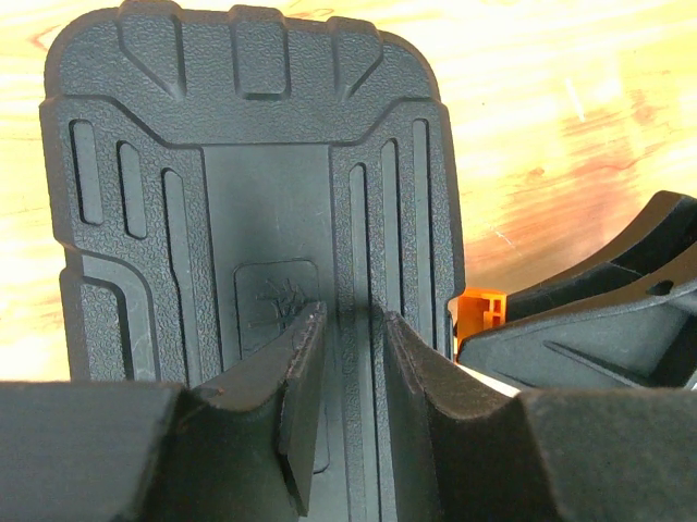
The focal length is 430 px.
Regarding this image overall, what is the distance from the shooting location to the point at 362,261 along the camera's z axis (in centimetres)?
14.9

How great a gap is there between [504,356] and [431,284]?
5.3 centimetres

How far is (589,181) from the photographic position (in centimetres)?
24.9

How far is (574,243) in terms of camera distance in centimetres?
25.0

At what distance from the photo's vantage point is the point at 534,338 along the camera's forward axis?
17.6 centimetres

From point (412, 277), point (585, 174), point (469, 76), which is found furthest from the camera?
point (585, 174)

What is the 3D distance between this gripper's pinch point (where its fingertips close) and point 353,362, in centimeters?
1.7

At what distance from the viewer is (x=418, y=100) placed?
0.15 meters

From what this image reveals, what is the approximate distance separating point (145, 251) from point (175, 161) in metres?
0.03

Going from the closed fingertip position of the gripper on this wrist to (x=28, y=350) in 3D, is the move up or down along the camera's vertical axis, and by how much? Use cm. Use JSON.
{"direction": "down", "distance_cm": 1.9}

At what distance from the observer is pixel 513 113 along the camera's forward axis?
9.18 inches

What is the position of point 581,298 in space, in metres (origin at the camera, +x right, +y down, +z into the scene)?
(0.105, 0.016, 0.196)

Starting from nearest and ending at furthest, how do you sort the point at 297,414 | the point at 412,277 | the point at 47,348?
the point at 297,414 → the point at 412,277 → the point at 47,348

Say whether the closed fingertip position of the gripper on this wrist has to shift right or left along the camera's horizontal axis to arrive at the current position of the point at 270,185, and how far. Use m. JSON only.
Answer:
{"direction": "left", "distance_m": 0.027}

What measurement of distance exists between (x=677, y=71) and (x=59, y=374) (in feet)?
1.24

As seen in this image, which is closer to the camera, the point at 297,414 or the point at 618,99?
the point at 297,414

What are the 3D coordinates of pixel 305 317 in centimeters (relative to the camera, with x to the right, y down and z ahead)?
(-1.5, 1.6, 13.0)

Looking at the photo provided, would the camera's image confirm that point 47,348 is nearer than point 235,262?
No

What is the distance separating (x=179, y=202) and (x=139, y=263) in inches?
0.87

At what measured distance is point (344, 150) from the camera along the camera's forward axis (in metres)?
0.14

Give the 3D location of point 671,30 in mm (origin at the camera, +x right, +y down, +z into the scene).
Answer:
(191, -141, 254)

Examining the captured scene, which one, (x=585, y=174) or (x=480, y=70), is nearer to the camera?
(x=480, y=70)

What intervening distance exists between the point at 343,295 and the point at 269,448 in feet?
0.29

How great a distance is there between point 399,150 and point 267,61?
52 millimetres

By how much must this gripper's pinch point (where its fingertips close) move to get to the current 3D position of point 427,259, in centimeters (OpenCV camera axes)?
(2.7, -2.0, 0.5)

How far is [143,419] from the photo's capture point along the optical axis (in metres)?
0.03

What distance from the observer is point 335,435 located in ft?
0.50
